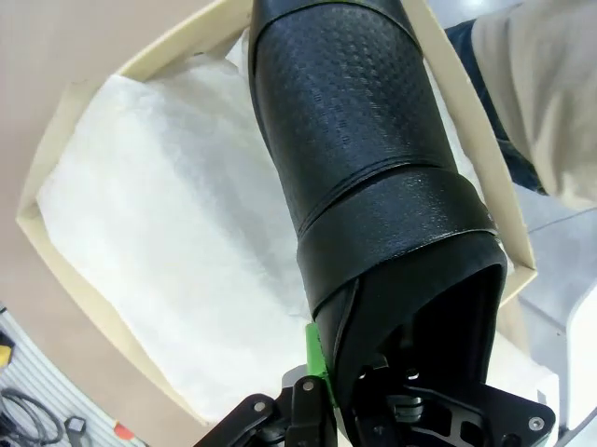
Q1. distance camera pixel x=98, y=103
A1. 20.0 centimeters

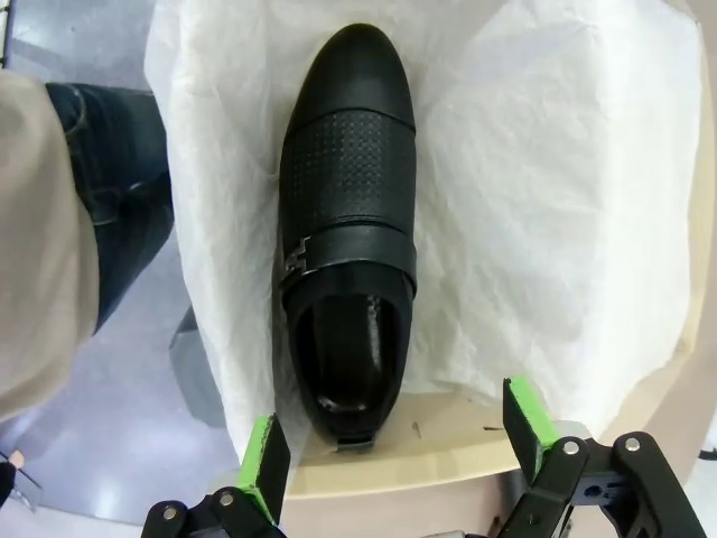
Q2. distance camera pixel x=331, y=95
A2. 19.1 centimeters

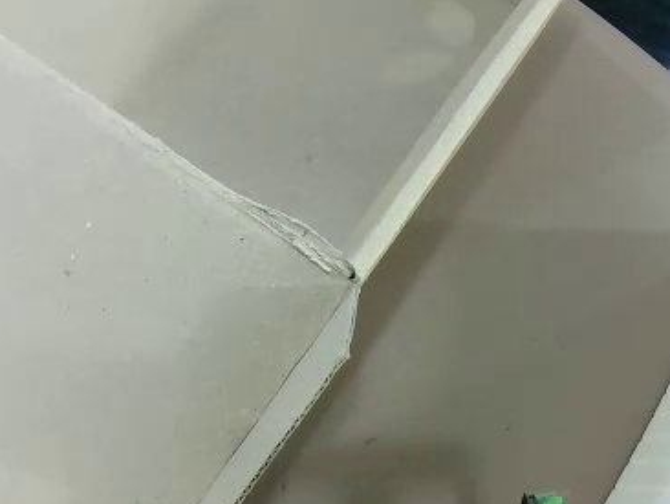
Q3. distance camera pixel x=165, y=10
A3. 27.1 centimeters

